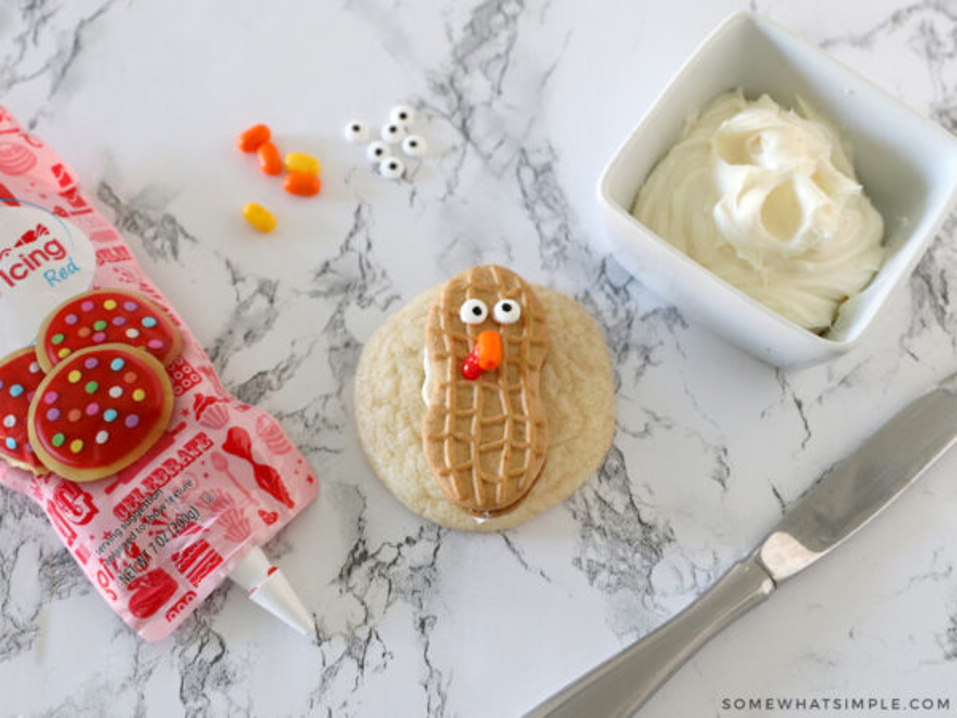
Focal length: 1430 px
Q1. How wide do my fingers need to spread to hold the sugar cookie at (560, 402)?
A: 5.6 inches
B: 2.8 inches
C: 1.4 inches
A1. B

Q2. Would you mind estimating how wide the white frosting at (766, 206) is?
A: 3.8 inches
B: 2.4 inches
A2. B

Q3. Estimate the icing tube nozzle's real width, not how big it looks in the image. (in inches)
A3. 0.4 inches

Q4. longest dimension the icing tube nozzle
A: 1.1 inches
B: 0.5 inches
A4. A

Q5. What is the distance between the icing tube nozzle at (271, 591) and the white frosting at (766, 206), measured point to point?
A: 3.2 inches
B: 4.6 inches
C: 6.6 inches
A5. C

